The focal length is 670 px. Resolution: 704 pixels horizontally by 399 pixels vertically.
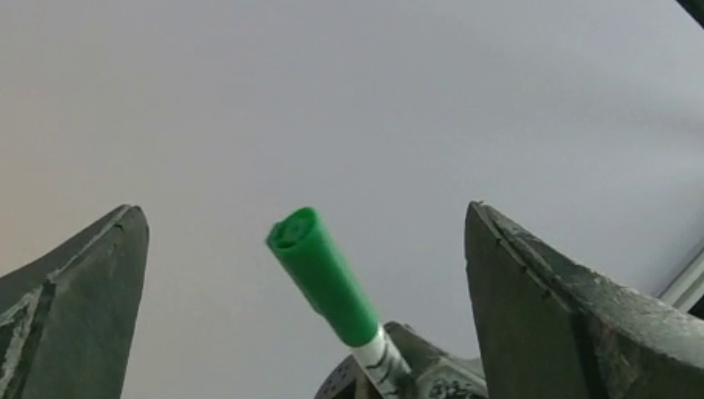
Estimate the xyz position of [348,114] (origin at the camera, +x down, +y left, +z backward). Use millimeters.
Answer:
(-101, 4, -789)

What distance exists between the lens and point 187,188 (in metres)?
0.774

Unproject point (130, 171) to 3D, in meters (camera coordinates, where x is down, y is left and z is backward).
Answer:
(-0.032, 0.260, -0.764)

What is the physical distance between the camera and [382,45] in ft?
2.577

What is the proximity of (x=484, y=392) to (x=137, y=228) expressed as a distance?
0.113 meters

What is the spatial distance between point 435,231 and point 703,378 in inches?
29.53

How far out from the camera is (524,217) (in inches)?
32.56

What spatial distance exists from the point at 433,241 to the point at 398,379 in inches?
25.09

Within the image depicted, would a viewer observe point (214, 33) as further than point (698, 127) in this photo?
No

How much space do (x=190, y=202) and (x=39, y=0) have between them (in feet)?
0.969

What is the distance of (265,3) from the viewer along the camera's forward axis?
76.4 centimetres

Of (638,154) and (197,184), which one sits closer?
(197,184)

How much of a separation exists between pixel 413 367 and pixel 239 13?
2.137 ft

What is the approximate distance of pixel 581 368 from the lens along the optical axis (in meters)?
0.093

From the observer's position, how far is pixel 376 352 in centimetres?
17.6

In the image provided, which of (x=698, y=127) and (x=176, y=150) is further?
(x=698, y=127)

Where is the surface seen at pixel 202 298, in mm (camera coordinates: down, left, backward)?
(115, 177, -788)

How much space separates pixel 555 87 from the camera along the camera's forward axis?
2.676ft

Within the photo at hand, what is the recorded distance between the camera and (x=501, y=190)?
0.820 meters

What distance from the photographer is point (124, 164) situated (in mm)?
762

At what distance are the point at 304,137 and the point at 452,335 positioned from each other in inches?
11.70
